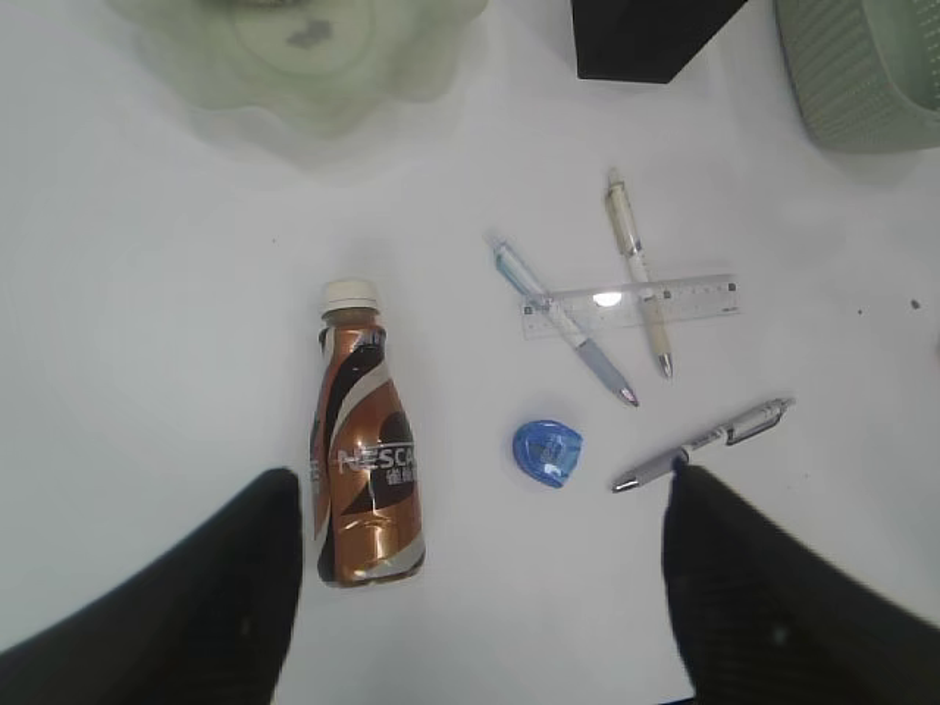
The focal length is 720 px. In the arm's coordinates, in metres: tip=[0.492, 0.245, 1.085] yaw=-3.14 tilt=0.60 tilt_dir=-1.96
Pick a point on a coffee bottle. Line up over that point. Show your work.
Coffee bottle: at (363, 442)
Spot straight below the gripper: (346, 479)
Error right in the picture: about 0.008 m
Error up in the picture: about 0.019 m
Picture right, in the arm's axes = (cos(yaw), sin(yaw)) = (cos(-3.14), sin(-3.14)) = (-1.000, -0.002)
Picture up, in the arm's axes = (-sin(yaw), cos(yaw)) = (0.002, -1.000)
Move = error right * picture right + error up * picture up = 0.008 * (-1.000, -0.002) + 0.019 * (0.002, -1.000) = (-0.008, -0.019) m
Target = tip + move = (0.492, 0.245) + (-0.008, -0.019) = (0.484, 0.226) m
Distance to move = sqrt((-0.008)^2 + (-0.019)^2) = 0.021 m
Already lined up (within 0.02 m)? 0.021 >= 0.02, so no
